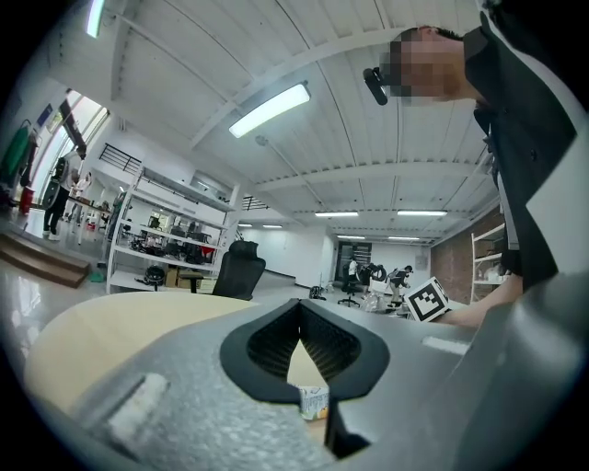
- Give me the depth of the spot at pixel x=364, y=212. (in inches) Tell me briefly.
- In this image, the depth of the spot at pixel x=364, y=212 is roughly 159.6 in.
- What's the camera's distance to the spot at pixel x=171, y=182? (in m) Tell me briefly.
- From the lens, the spot at pixel x=171, y=182 is about 1.774 m away.
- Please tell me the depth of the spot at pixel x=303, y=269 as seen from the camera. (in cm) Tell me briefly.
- The camera sees the spot at pixel x=303, y=269 at a depth of 519.9 cm.
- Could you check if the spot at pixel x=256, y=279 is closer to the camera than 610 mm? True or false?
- False.
